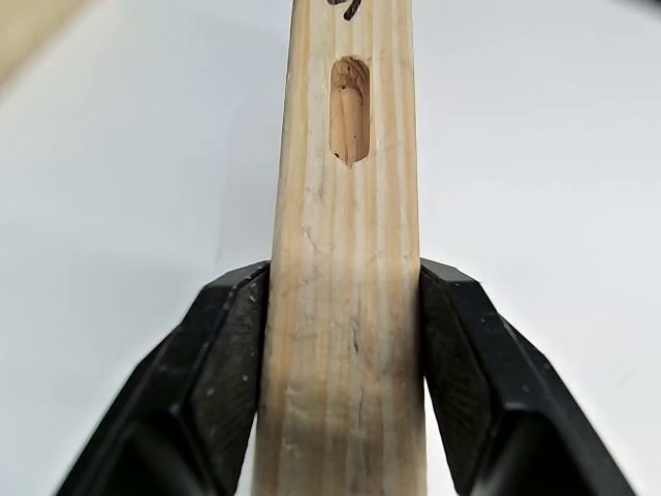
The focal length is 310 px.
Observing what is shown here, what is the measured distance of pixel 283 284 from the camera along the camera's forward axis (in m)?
0.08

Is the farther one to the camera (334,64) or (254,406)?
(334,64)

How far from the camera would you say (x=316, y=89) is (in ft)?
0.32

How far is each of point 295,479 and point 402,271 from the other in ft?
0.18

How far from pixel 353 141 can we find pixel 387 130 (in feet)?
0.04

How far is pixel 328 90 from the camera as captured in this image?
3.91 inches

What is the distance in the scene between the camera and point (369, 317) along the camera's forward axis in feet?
0.26

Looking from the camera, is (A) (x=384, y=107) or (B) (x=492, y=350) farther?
(A) (x=384, y=107)

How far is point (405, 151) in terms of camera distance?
0.308ft

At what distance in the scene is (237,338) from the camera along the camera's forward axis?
0.217 ft

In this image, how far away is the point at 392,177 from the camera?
9.1 centimetres

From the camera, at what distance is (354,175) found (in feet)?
0.29

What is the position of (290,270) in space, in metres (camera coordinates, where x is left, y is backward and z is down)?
(0.012, -0.081, 0.003)

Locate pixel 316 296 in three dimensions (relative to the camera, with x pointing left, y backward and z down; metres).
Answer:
(0.005, -0.079, 0.009)

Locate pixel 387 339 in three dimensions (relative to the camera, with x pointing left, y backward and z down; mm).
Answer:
(-13, -77, 19)

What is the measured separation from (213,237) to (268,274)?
0.08m

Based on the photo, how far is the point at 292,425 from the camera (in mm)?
72

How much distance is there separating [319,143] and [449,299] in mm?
58

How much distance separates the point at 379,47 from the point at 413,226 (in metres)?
0.06
